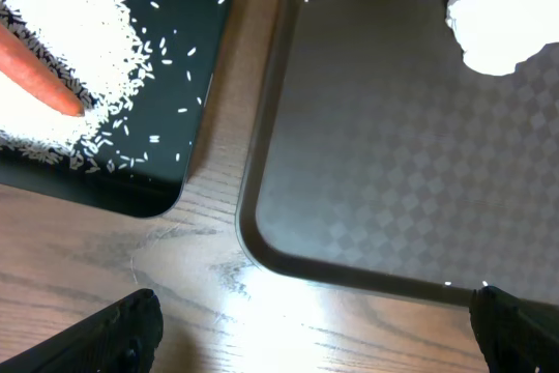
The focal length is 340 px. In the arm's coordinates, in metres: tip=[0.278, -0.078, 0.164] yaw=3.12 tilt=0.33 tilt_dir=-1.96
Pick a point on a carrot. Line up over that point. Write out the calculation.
Carrot: at (6, 53)
Going straight down, the gripper lands at: (285, 196)
Error right in the image: about -0.177 m
Error up in the image: about 0.096 m
Image right, in the arm's axes = (cos(yaw), sin(yaw)) = (cos(3.12), sin(3.12)) = (-1.000, 0.022)
Image up, in the arm's axes = (-sin(yaw), cos(yaw)) = (-0.022, -1.000)
Move = error right * image right + error up * image up = -0.177 * (-1.000, 0.022) + 0.096 * (-0.022, -1.000) = (0.175, -0.100) m
New position = tip + move = (0.278, -0.078) + (0.175, -0.100) = (0.453, -0.178) m
Distance to move = sqrt(0.175^2 + (-0.100)^2) = 0.202 m
Lined up before the move (within 0.02 m)? 0.202 >= 0.02, so no
